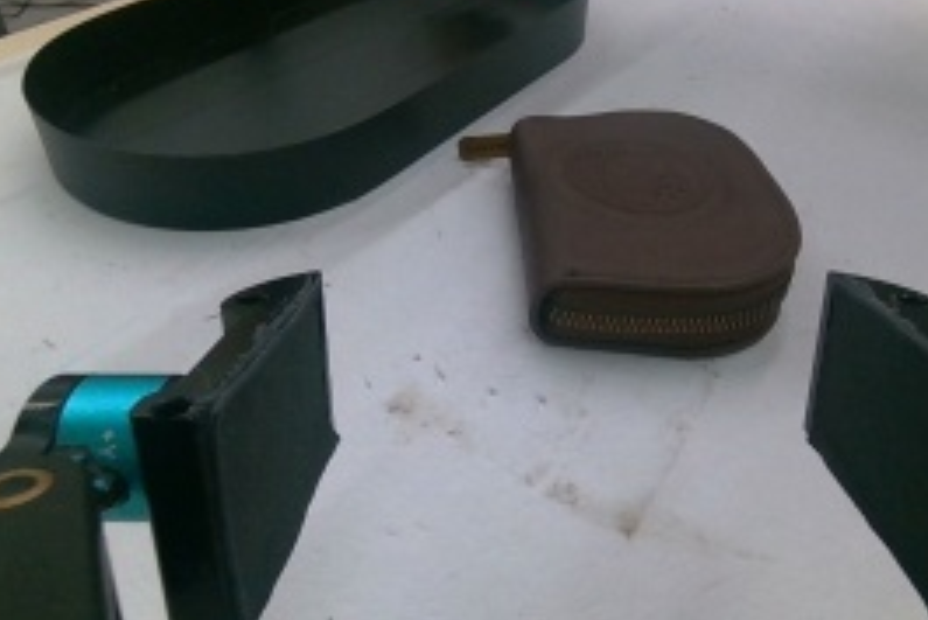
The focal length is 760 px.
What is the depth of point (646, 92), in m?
0.36
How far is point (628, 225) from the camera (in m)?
0.23
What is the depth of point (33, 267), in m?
0.25
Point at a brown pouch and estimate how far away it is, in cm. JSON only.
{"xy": [656, 225], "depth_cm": 23.2}
